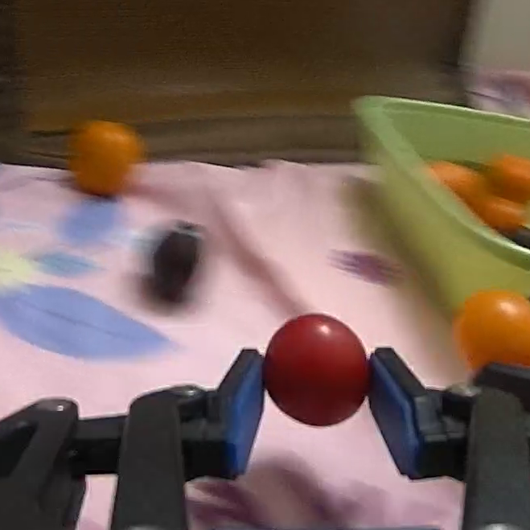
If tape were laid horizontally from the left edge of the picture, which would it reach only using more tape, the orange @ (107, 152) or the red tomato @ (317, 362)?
The red tomato

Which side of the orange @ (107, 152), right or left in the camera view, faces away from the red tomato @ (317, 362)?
Left

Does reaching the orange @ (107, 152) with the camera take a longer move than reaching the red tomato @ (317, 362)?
Yes

